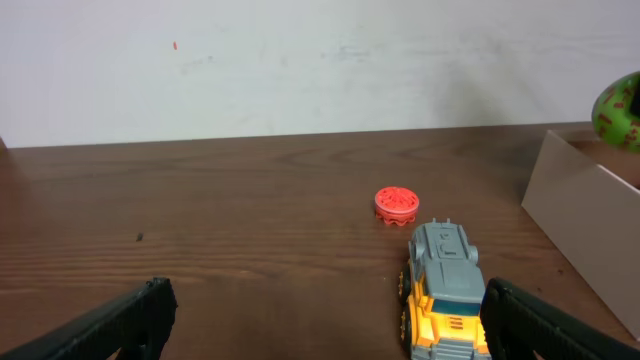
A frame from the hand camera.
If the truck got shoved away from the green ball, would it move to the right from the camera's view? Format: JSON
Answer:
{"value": "no"}
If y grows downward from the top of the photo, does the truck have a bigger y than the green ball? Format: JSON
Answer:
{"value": "yes"}
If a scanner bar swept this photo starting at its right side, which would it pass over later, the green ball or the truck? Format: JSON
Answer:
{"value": "the truck"}
